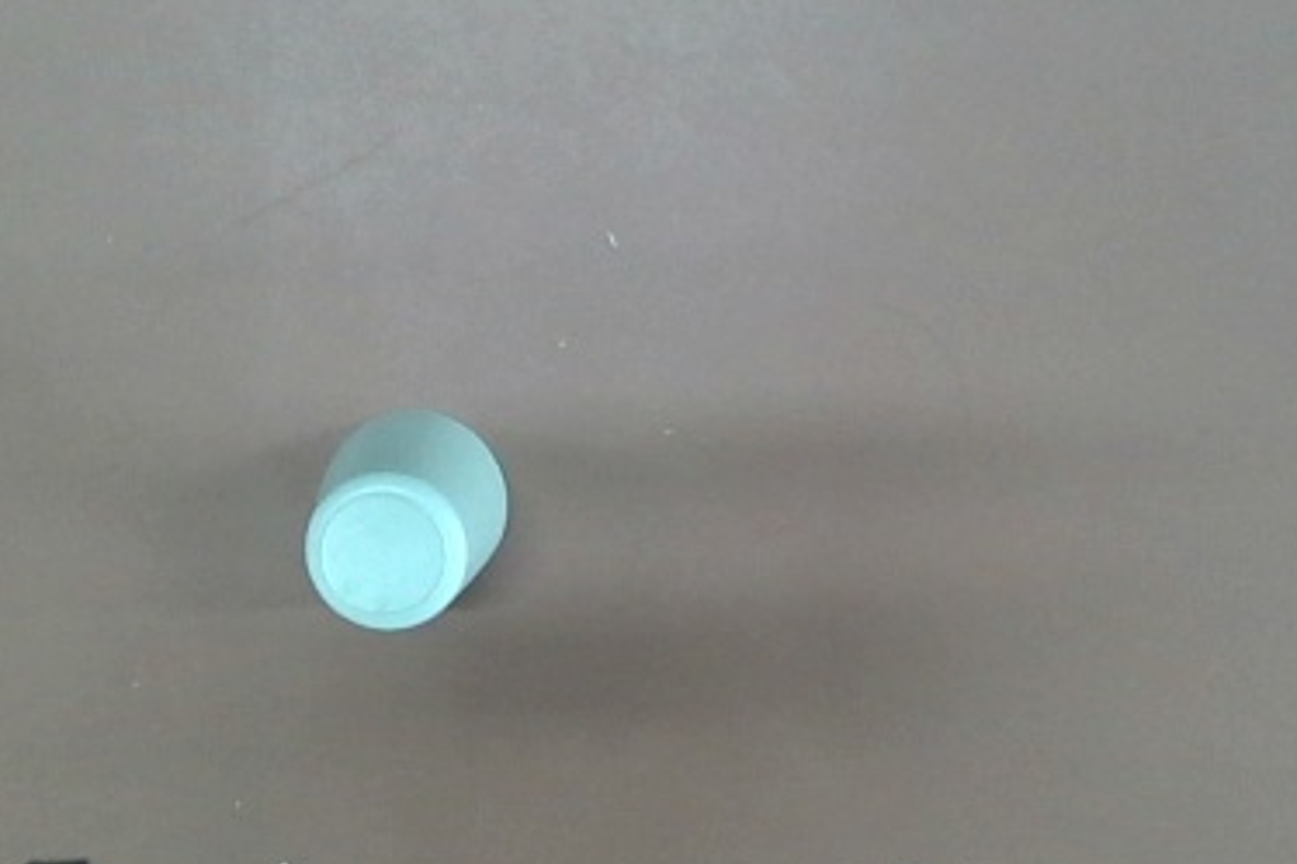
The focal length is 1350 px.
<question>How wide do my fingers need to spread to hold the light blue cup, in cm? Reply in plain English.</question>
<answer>Side to side, the width of the light blue cup is about 6 cm.</answer>
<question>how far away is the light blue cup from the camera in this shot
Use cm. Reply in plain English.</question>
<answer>Measured from the camera, the light blue cup is 46 cm away.</answer>
